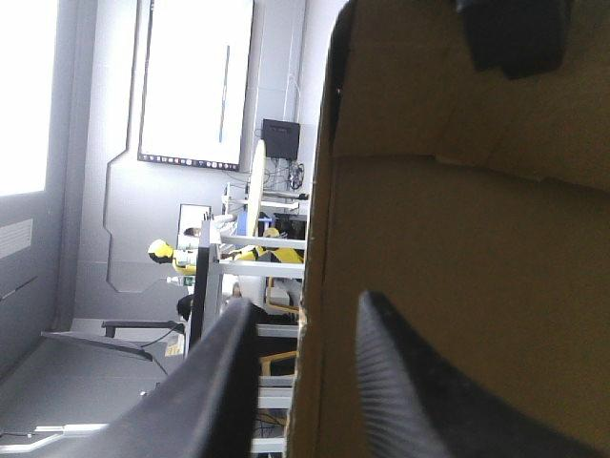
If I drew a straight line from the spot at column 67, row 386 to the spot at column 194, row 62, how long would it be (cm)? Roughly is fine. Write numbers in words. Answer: three hundred thirty-two centimetres
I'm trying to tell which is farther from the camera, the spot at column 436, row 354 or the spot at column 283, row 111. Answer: the spot at column 283, row 111
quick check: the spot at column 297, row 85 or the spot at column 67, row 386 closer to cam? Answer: the spot at column 67, row 386
